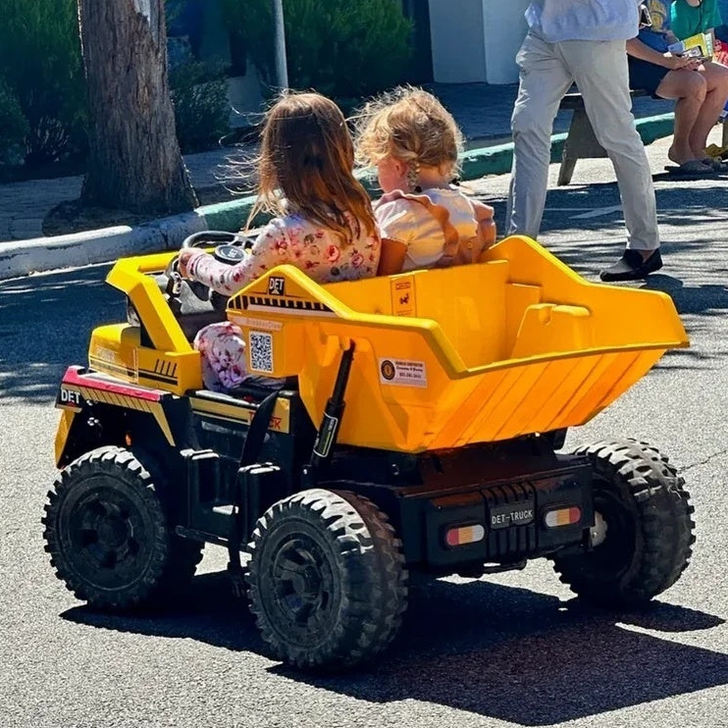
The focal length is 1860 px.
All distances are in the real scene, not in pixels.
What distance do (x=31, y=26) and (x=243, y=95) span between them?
4.18 m

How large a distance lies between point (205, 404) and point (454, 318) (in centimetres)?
65

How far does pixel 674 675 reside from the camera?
4.05m

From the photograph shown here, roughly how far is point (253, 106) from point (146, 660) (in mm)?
13970

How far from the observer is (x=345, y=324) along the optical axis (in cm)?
411

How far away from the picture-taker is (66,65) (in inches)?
553

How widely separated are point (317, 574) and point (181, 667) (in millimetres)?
411

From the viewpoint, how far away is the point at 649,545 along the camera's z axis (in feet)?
14.4

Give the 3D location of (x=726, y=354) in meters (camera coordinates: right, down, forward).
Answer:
(1.40, -0.04, 7.20)

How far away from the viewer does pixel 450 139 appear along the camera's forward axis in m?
4.71

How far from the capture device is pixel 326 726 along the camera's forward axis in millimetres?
3834

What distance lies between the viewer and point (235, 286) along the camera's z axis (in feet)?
14.8

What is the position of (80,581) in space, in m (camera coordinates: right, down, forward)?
(-0.72, 0.55, 4.72)

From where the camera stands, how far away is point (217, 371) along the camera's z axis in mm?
4607

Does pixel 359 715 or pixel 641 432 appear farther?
pixel 641 432

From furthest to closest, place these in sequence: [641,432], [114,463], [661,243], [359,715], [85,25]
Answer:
[85,25], [661,243], [641,432], [114,463], [359,715]

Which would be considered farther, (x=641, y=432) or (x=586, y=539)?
(x=641, y=432)

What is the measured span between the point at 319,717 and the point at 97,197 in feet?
27.2

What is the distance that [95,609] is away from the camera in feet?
15.4

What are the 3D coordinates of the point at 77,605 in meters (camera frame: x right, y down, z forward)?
(-0.74, 0.62, 4.77)

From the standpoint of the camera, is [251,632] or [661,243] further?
[661,243]

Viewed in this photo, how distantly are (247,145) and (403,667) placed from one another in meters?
11.8

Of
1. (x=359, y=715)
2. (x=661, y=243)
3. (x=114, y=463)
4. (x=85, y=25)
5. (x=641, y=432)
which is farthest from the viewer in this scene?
(x=85, y=25)
